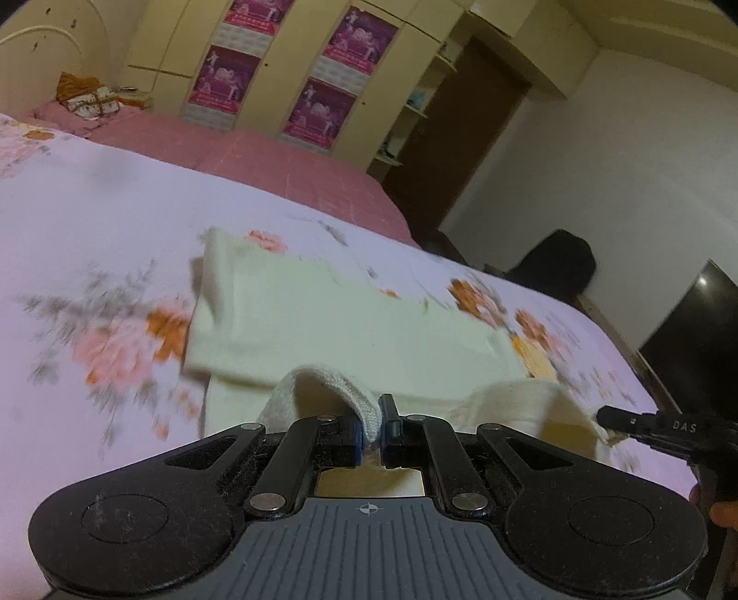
Operator: Which one's nearer, pixel (552, 138) or pixel (329, 182)? Answer in a sentence.
Robot: That's pixel (329, 182).
Operator: Figure out the depth difference between pixel (545, 237) and the closer pixel (116, 199)
I need it in centimetres. Answer in a sentence.
Robot: It's 226 cm farther away.
Operator: Please identify which of pixel (322, 435) and pixel (358, 31) is nearest the camera. Answer in a sentence.
Robot: Pretty sure it's pixel (322, 435).
Operator: I want to know how far pixel (545, 237) is from pixel (552, 138). I need it in centimetres. Answer in a sentence.
Robot: They're about 100 cm apart.
Operator: How far is pixel (116, 199) to pixel (586, 260), in centimetres? Tell me briefly.
Robot: roughly 256 cm
Operator: Pixel (586, 260) is how far from the camera, in centimetres? Tell me briefly.
Robot: Close to 207 cm.
Operator: Could you work out the distance between pixel (322, 435) and pixel (329, 182), in centimetres? Tell me briefly.
Robot: Looks like 167 cm.
